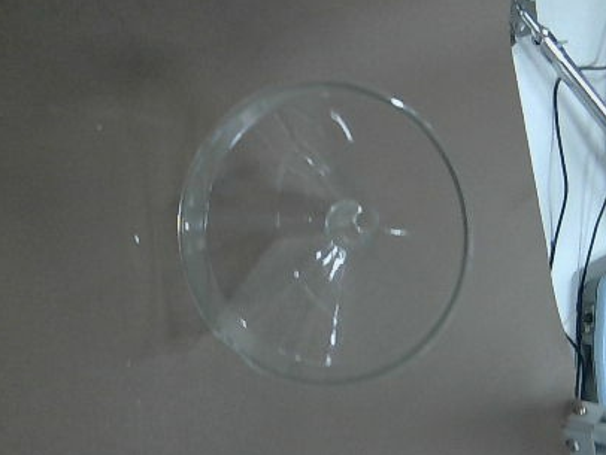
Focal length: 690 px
Q1. Would you say point (551, 45) sits under 1.3m away from the camera?
A1. Yes.

Q2. If you stretched a string from point (342, 160) straight to point (126, 363), how long would it be?
A2. Approx. 0.148m.

Q3. Need to know if point (342, 160) is further from the camera than point (460, 425).
A3. No.

Q4. How much is the distance from point (551, 45) to point (500, 152)?
A4. Approx. 0.274m.

Q5. Say which is more distant from the camera: point (573, 211) or point (382, 264).
A5. Point (573, 211).

Q6. Under 0.2m from the camera, point (500, 152)?
A6. No.

Q7. Guess how far point (126, 363) is from the lens.
A7. Approx. 0.263m.

Q8. For the log: distance between point (382, 264) and point (573, 211)?
A8. Approx. 0.460m.

